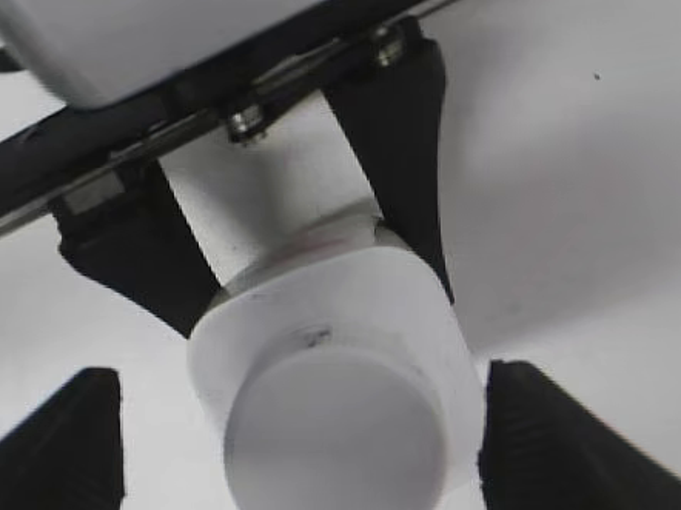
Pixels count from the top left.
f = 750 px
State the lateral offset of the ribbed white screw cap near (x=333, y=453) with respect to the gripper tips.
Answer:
Right 0.5 centimeters
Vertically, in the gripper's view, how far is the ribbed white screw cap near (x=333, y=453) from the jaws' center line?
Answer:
Down 0.9 centimeters
